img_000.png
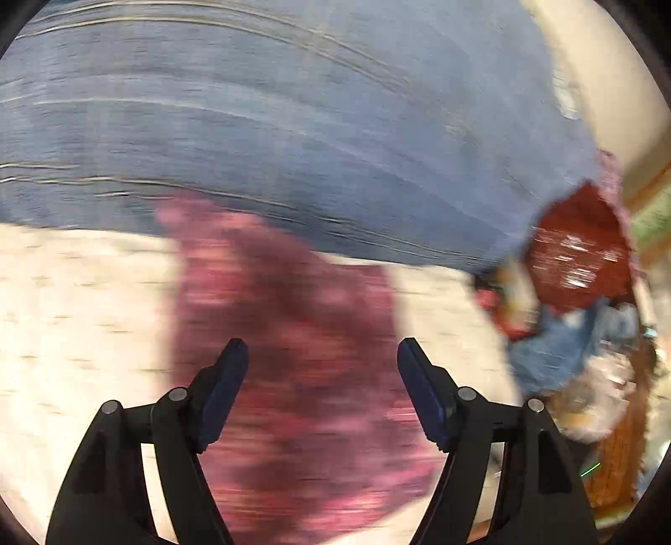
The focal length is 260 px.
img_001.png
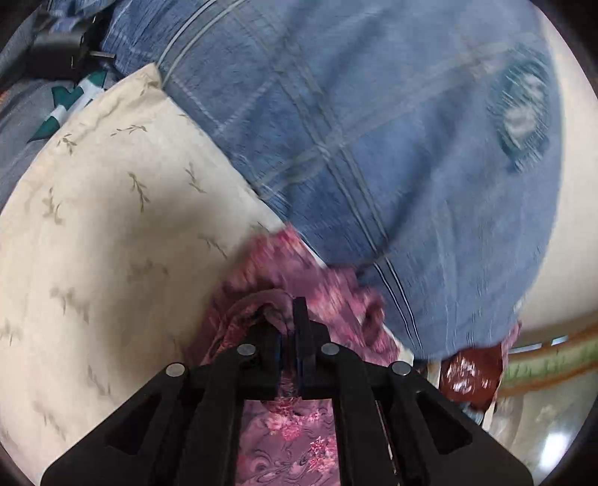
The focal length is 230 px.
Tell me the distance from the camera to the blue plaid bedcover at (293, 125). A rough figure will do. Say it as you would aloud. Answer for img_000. Nineteen centimetres
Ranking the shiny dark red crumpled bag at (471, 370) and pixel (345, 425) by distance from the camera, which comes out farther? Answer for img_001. The shiny dark red crumpled bag at (471, 370)
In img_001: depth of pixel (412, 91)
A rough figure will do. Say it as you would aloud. Twelve centimetres
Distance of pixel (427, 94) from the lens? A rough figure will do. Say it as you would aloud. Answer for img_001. Twelve centimetres
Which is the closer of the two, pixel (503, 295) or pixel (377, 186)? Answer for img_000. Pixel (377, 186)
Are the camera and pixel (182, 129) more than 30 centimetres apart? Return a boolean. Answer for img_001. False
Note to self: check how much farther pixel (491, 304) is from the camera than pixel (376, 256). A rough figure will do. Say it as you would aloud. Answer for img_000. Seven centimetres
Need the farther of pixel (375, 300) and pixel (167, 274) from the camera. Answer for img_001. Pixel (375, 300)
